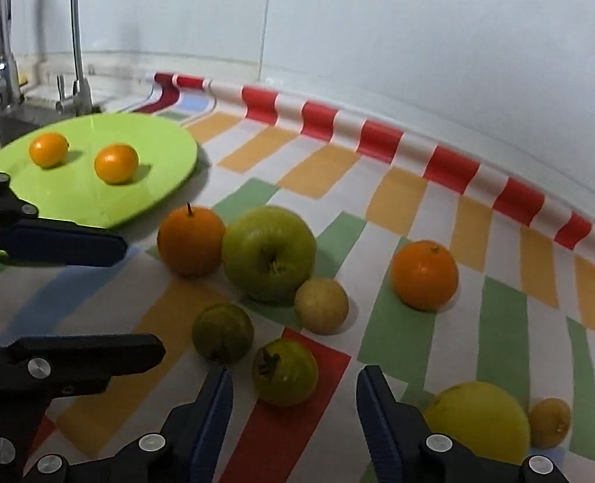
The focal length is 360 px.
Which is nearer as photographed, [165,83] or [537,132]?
[537,132]

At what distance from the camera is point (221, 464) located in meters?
0.121

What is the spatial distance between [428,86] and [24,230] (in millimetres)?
333

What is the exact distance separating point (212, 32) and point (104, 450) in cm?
42.0

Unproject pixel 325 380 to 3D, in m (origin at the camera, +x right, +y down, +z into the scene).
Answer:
(0.013, 0.065, 0.158)

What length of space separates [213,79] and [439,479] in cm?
41.6

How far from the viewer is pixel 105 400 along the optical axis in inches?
5.21

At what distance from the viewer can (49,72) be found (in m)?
0.504

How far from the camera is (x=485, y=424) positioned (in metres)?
0.104

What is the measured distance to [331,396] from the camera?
0.152 m

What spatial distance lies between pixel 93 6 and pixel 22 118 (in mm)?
211

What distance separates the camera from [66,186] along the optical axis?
0.245 metres

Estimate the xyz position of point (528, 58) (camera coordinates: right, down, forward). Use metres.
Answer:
(0.204, -0.170, 0.241)

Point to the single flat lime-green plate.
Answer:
[167,158]

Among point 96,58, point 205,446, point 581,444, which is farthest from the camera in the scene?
point 96,58

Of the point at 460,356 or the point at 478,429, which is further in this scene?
the point at 460,356

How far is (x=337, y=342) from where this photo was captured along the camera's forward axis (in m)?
0.176

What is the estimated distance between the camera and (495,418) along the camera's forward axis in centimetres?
10.4
